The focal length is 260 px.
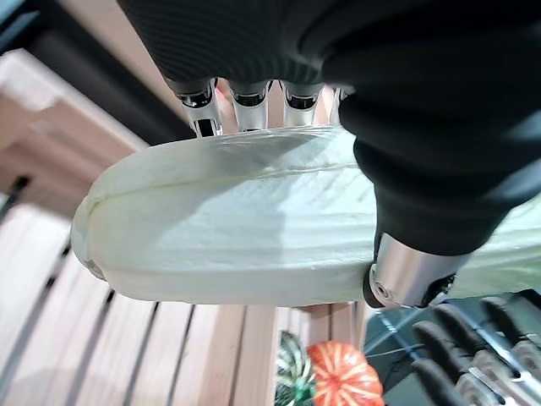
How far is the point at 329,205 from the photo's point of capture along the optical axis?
11.2 centimetres

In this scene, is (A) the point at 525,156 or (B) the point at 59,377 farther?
(B) the point at 59,377

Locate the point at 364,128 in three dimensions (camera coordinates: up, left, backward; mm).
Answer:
(22, -21, -63)

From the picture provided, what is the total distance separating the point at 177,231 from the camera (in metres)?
0.113

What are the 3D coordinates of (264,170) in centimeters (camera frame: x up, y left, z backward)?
(2.1, 0.5, -11.5)

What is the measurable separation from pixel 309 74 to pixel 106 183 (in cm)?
9.5

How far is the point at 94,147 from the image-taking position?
325 mm

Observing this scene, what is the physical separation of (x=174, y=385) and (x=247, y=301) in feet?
1.447

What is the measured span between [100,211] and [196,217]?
0.126ft

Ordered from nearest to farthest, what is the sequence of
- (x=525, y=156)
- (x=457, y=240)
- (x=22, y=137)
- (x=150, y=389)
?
(x=525, y=156)
(x=457, y=240)
(x=22, y=137)
(x=150, y=389)

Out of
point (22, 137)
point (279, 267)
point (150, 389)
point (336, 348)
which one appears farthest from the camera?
point (336, 348)

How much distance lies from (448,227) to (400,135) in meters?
0.029

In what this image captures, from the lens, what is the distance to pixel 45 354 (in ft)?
1.037

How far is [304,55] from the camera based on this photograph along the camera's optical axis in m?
0.065

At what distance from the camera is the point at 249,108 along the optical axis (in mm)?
134

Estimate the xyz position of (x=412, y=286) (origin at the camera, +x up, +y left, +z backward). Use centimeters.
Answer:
(-2.4, -4.8, -9.3)

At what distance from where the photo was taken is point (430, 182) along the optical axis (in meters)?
0.061

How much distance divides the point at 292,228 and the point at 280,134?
0.044 metres

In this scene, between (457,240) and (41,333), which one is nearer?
(457,240)

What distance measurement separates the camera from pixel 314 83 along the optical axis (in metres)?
0.110

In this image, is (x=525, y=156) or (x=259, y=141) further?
(x=259, y=141)

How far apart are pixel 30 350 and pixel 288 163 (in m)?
0.389

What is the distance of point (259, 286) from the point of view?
0.391ft
